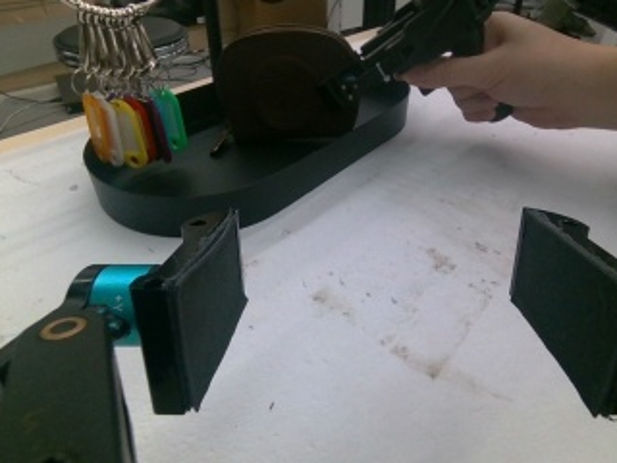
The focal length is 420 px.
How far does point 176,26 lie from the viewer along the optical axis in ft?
3.717

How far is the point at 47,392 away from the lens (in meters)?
0.056

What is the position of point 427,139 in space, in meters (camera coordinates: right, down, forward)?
(0.106, -0.082, 0.366)

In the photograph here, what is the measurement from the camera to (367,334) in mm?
205

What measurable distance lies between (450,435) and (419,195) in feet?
0.567

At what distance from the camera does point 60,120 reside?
1876mm

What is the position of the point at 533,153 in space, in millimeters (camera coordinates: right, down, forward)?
(194, -67, 345)

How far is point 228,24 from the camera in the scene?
8.837ft

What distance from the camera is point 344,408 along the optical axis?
0.176 meters

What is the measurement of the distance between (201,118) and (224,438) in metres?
0.290

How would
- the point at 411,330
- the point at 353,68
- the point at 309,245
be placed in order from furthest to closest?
the point at 353,68 → the point at 309,245 → the point at 411,330

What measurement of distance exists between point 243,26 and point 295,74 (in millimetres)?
2664

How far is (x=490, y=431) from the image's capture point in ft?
0.543

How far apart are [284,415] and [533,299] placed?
0.388 feet

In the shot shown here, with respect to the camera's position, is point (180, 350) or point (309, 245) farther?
point (309, 245)

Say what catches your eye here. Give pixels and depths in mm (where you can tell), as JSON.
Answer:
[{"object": "pouch", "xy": [280, 81], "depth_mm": 318}, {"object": "tray", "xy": [251, 178]}]

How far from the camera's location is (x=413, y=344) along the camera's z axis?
20.0 centimetres

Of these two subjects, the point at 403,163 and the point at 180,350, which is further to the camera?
the point at 403,163
